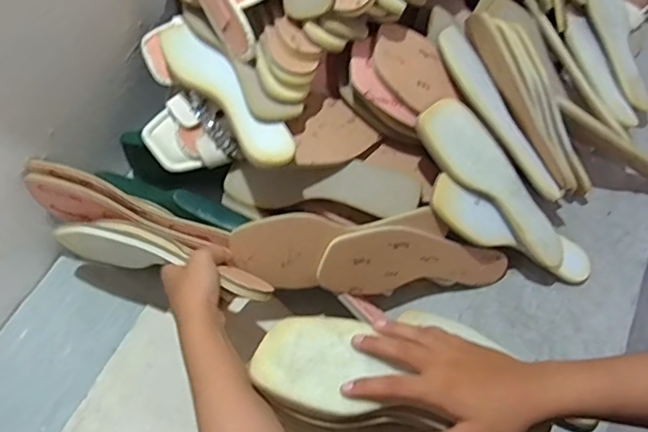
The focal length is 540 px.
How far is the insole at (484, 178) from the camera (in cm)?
64.1
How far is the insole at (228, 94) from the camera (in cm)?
59.3
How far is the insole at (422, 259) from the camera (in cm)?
63.6
